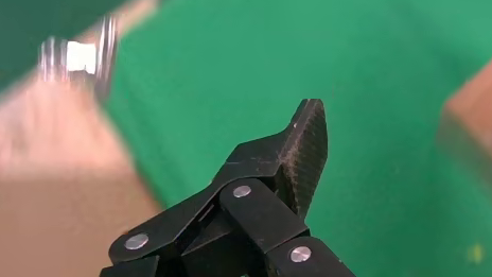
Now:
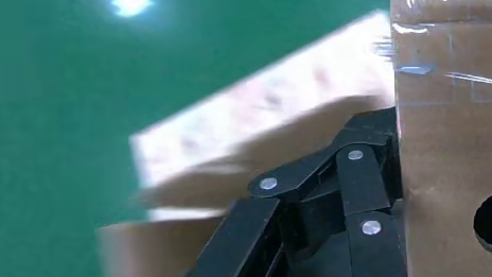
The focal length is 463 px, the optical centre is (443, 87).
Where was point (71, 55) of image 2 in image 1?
out of view
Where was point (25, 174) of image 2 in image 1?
out of view
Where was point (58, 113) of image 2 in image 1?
out of view
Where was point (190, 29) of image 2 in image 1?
out of view
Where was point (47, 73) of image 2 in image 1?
out of view
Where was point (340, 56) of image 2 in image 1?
out of view
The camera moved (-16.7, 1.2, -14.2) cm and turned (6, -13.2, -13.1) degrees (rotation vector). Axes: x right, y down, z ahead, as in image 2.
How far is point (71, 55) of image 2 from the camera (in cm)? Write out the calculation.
In image 1: out of view, so can't triangulate
Estimated depth ≈ 67.5 cm
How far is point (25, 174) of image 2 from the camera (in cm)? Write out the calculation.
In image 1: out of view, so can't triangulate
Estimated depth ≈ 65.1 cm
